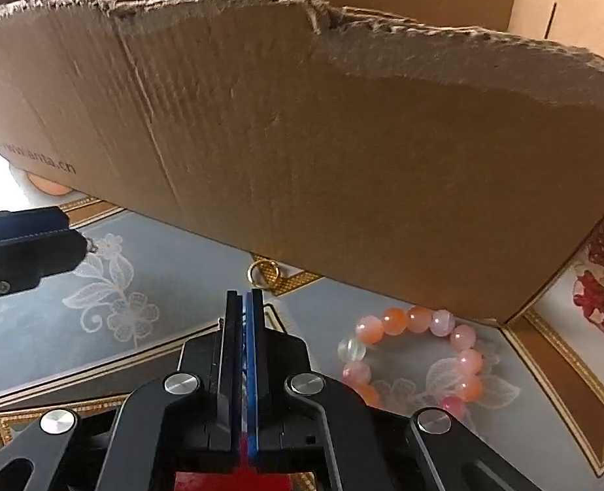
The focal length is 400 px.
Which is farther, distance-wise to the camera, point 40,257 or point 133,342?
point 133,342

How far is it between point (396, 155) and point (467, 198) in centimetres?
2.4

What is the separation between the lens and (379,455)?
0.206ft

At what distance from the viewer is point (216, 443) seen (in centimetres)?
6.7

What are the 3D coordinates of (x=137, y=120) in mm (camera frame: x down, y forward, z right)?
(-40, 119, -53)

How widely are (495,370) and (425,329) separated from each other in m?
0.033

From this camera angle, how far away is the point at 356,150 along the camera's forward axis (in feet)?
0.330

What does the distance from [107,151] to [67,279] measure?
0.064 m

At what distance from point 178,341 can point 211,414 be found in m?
0.079

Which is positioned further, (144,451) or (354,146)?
(354,146)

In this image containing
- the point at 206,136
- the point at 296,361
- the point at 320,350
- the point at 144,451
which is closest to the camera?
the point at 144,451

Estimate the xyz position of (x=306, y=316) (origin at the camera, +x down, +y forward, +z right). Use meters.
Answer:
(0.027, 0.154, 0.002)

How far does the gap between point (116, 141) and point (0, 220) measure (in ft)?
0.170

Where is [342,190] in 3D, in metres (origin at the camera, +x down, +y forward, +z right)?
(-0.016, 0.116, 0.012)

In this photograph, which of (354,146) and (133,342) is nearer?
(354,146)

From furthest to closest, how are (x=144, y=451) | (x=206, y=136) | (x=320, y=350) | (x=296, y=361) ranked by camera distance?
(x=320, y=350)
(x=206, y=136)
(x=296, y=361)
(x=144, y=451)

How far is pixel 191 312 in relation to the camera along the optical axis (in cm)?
15.4

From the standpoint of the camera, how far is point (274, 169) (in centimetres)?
11.8

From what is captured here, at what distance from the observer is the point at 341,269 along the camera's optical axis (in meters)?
0.155

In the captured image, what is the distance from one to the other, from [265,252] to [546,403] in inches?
5.23

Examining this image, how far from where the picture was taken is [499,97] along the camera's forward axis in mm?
74

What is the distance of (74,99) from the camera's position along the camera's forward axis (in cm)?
11.8

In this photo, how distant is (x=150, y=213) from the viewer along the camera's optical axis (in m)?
0.174
